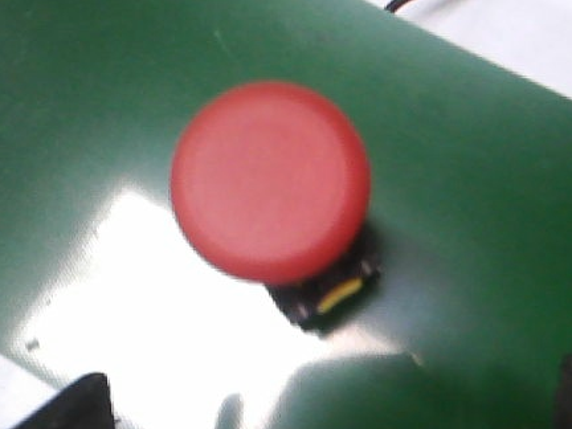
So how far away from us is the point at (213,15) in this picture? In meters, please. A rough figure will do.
about 0.22 m

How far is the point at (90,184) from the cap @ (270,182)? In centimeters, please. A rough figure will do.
about 11 cm

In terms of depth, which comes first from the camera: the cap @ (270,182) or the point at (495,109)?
the cap @ (270,182)

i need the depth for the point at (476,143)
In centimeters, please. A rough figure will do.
about 20 cm

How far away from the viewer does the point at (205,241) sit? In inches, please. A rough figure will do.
about 5 in

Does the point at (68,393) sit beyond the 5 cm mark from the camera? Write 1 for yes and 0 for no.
1

